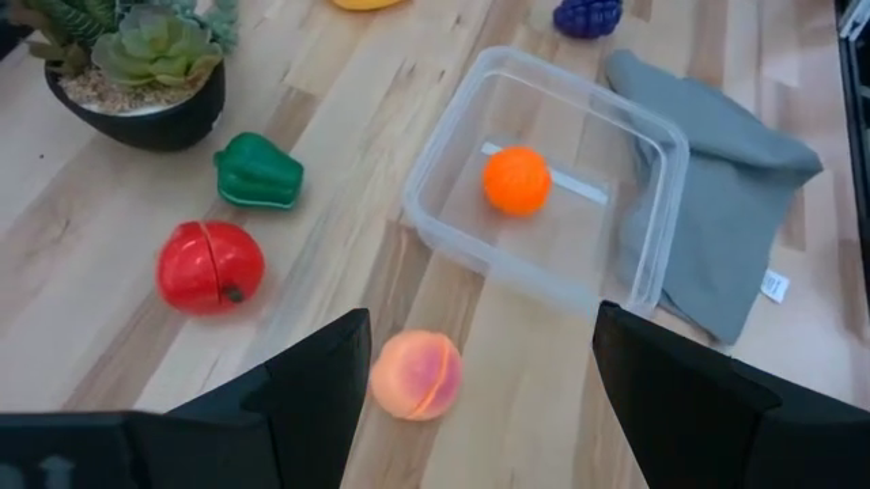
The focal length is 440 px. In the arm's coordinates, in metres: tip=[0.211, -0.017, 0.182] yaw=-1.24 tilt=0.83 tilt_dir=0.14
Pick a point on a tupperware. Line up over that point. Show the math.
Tupperware: at (653, 204)
Going straight down, the gripper lands at: (400, 405)
Error right in the picture ≈ 0.175 m
Error up in the picture ≈ 0.139 m
Picture right, in the arm's axes = (cos(yaw), sin(yaw)) = (cos(-1.24), sin(-1.24)) = (0.325, -0.946)
Picture up, in the arm's axes = (-sin(yaw), cos(yaw)) = (0.946, 0.325)
Move = error right × picture right + error up × picture up = 0.175 × (0.325, -0.946) + 0.139 × (0.946, 0.325) = (0.188, -0.120) m
Goal = tip + move = (0.211, -0.017) + (0.188, -0.120) = (0.399, -0.137) m
Length of the move = √(0.188² + (-0.120)²) = 0.223 m
Lined up already (within 0.02 m)? 0.223 ≥ 0.02, so no
